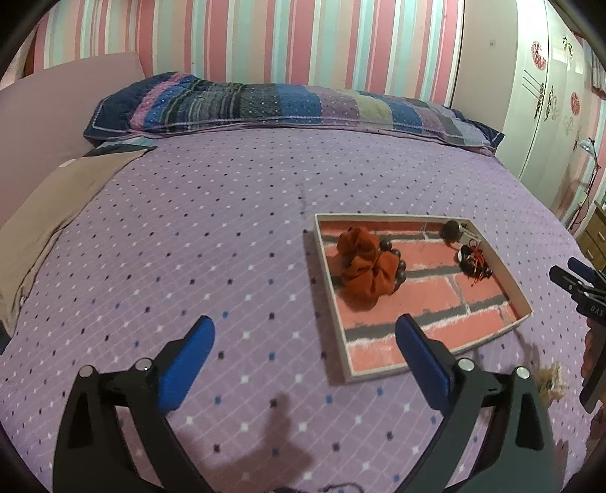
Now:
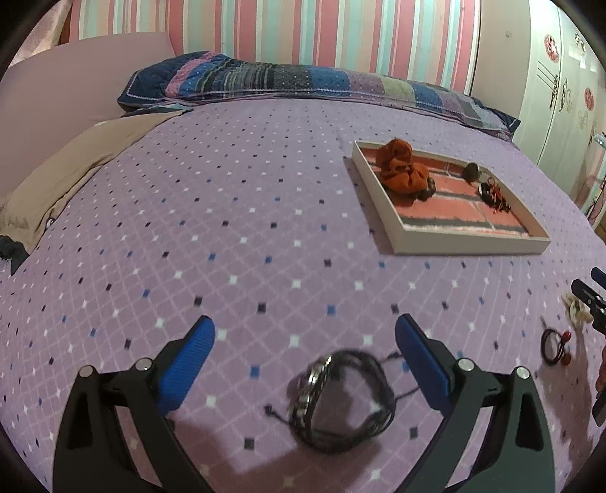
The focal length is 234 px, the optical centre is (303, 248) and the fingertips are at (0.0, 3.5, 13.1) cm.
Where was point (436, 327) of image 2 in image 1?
[376, 459]
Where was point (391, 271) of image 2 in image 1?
[338, 406]
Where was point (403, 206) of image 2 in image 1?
[365, 310]
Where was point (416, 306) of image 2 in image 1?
[358, 442]
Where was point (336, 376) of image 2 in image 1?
out of view
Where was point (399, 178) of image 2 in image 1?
[361, 281]
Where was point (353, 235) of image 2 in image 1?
[303, 363]
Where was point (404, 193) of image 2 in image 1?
[366, 298]
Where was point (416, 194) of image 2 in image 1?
[381, 294]
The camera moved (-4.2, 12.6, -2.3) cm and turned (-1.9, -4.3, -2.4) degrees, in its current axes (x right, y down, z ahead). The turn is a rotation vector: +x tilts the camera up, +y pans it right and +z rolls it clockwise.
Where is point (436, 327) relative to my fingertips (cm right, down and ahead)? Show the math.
In image 1: (376, 459)
Lens distortion: too large to triangulate
Depth ≈ 16.5 cm
Right of the camera ≈ 11.2 cm
Down from the camera ≈ 6.6 cm
Offset = (right, down, depth) - fingertips = (11.2, 6.6, 16.5) - (0.0, 3.5, 13.1) = (11.2, 3.1, 3.4) cm
Would closing now pinch that exact spot? no
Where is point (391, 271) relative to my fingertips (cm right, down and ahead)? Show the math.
In image 1: (338, 406)
Lens distortion: too large to triangulate
Depth ≈ 21.0 cm
Right of the camera ≈ 8.4 cm
Down from the camera ≈ 2.2 cm
Offset = (right, down, depth) - fingertips = (8.4, 2.2, 21.0) - (0.0, 3.5, 13.1) = (8.4, -1.3, 7.9) cm
Would closing now pinch that exact spot? no
